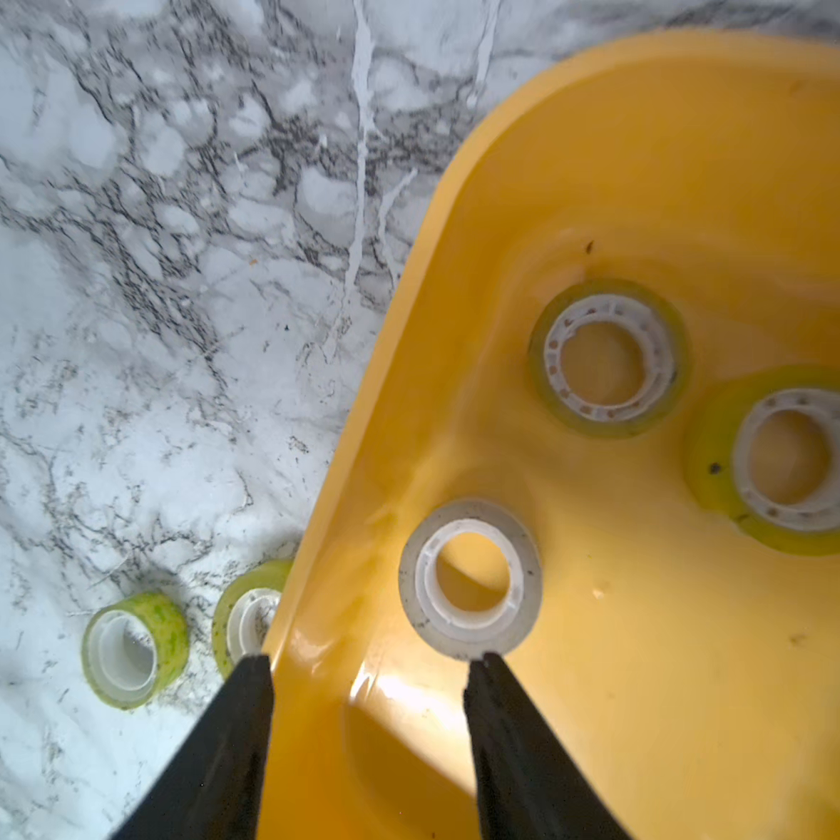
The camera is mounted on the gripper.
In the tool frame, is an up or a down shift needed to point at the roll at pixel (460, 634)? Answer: down
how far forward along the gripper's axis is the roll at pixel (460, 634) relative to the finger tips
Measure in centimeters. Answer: 4.7 centimeters
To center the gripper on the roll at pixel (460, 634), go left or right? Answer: right
